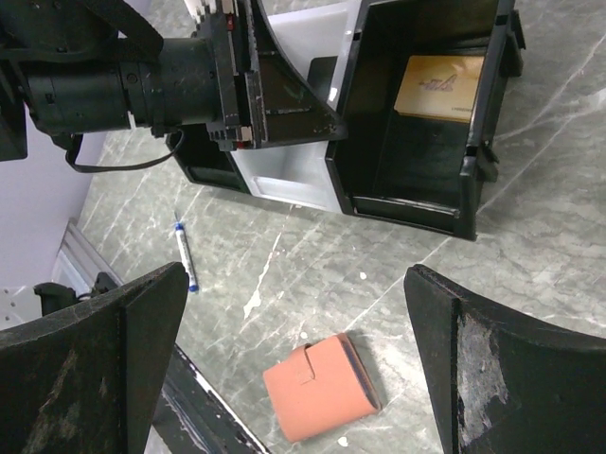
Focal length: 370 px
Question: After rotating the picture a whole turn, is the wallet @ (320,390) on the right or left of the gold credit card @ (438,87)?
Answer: left

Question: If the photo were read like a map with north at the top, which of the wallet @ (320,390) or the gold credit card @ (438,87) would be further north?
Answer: the gold credit card

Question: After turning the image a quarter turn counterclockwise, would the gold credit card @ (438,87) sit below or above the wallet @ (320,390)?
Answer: above

